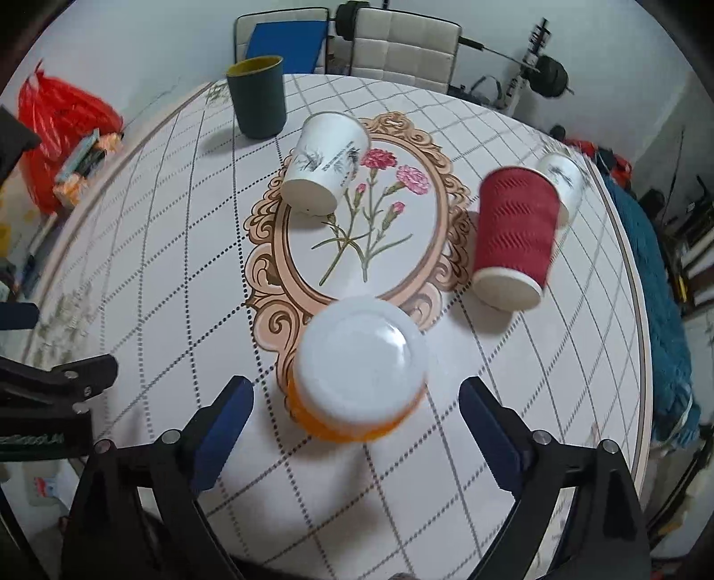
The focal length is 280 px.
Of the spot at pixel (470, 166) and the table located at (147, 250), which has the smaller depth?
table located at (147, 250)
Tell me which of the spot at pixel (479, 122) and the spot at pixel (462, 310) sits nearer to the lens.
spot at pixel (462, 310)
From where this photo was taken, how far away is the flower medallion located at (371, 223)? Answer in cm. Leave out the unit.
24.5
